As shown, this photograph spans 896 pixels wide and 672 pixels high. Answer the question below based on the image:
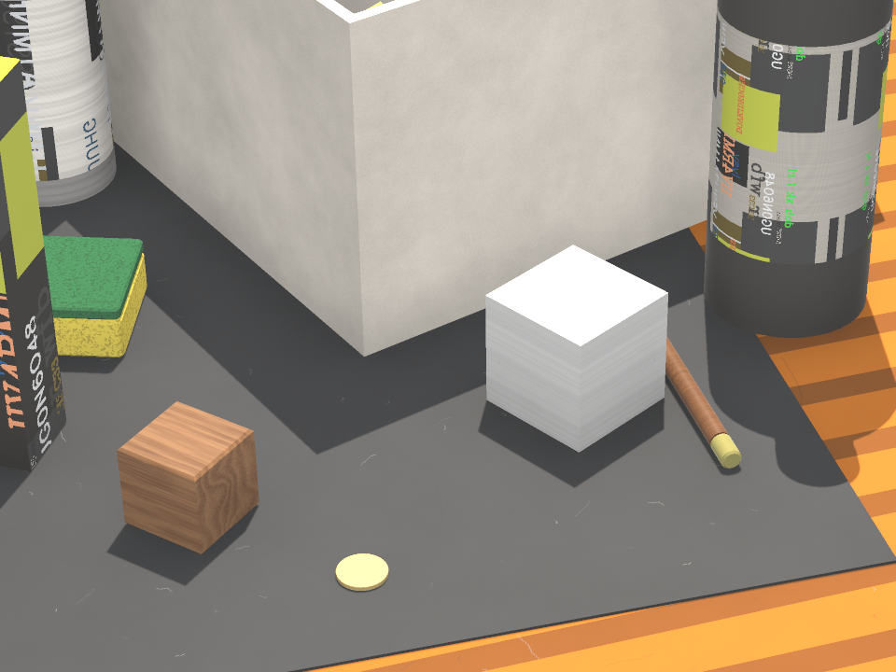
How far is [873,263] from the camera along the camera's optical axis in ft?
3.985

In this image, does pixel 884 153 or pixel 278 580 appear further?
pixel 884 153

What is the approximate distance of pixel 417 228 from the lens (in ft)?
3.731

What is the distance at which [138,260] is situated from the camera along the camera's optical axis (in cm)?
118.1

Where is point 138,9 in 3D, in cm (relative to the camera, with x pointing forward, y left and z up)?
(123.7, 15.1, 15.9)

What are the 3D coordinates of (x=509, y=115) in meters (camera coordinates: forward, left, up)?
(1.137, -0.027, 0.099)

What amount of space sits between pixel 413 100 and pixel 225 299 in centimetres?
15.7

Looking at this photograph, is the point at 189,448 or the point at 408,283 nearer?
the point at 189,448

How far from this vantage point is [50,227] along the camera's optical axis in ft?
4.108

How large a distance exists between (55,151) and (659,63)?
0.993ft

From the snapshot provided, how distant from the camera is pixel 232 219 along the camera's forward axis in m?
1.227

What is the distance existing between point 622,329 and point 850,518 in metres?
0.125

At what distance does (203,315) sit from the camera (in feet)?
3.889

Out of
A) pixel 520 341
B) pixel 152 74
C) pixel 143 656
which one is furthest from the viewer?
pixel 152 74

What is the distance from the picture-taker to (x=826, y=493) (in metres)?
1.068

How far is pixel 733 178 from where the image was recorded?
1.131 metres

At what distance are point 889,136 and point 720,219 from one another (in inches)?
7.86
